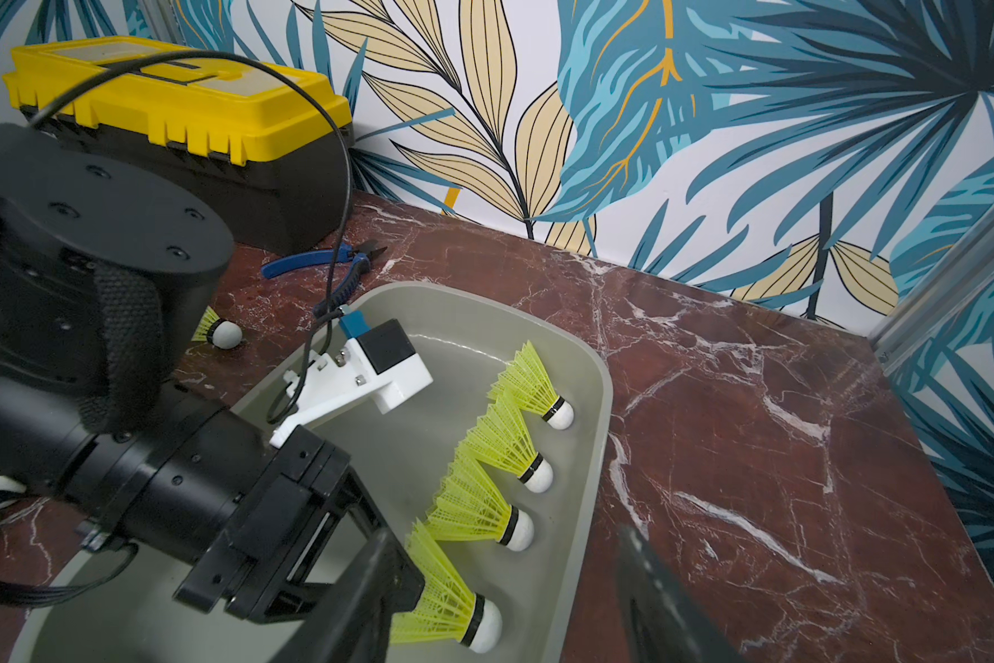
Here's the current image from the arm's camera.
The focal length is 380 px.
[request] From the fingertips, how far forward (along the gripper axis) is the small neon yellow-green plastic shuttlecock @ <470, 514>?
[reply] 12.3 centimeters
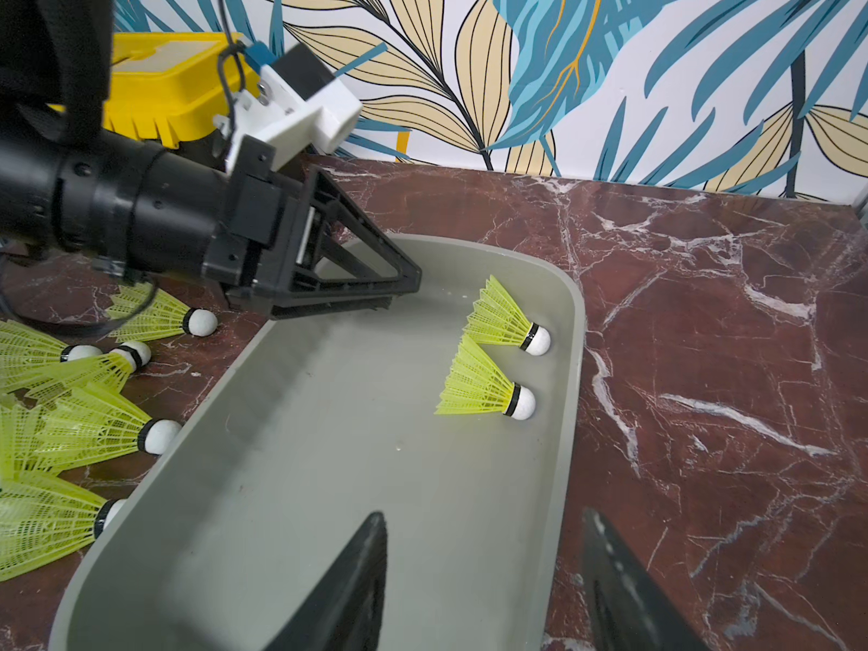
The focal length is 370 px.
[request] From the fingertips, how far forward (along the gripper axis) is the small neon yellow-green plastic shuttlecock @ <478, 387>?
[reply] 17.3 centimeters
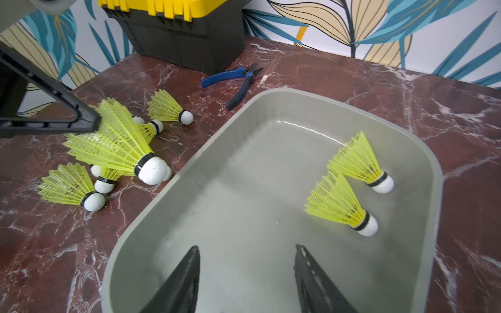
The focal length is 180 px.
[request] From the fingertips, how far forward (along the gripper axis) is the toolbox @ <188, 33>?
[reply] 38.1 centimeters
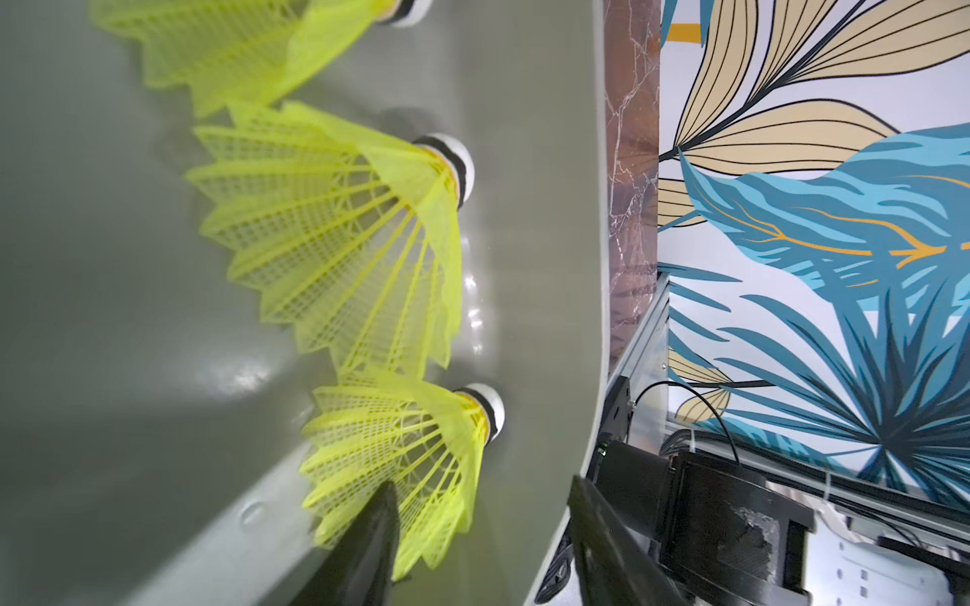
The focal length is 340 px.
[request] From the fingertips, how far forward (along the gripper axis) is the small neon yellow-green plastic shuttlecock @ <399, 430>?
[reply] 3.0 centimeters
